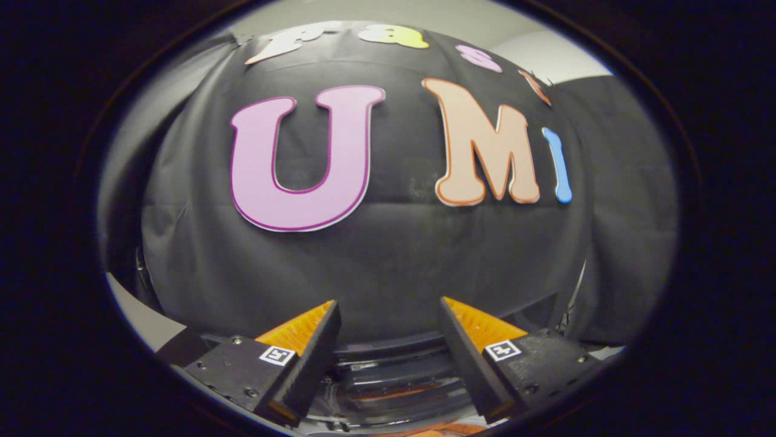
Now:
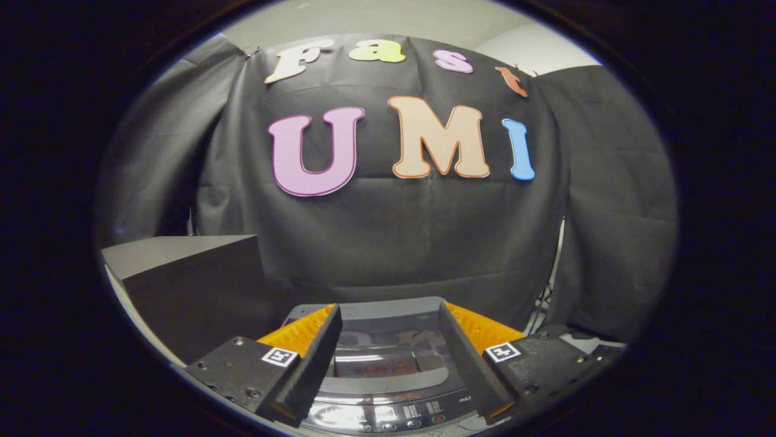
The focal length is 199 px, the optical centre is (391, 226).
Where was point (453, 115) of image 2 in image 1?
[501, 115]
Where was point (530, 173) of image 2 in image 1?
[569, 194]
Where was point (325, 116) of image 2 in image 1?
[320, 98]
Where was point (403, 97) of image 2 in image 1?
[442, 81]
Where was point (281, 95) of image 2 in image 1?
[261, 75]
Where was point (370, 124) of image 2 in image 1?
[392, 113]
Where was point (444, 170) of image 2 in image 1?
[499, 193]
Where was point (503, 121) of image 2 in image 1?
[543, 130]
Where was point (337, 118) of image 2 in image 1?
[340, 100]
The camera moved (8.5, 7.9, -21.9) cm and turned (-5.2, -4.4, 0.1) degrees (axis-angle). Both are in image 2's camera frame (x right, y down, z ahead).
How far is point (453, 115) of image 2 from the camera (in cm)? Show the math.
Match in image 1: (501, 115)
Lens distortion: too large to triangulate
Depth by eye ≈ 53.0 cm
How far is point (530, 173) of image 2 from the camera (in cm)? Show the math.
Match in image 1: (569, 194)
Lens distortion: too large to triangulate
Depth by eye ≈ 61.7 cm
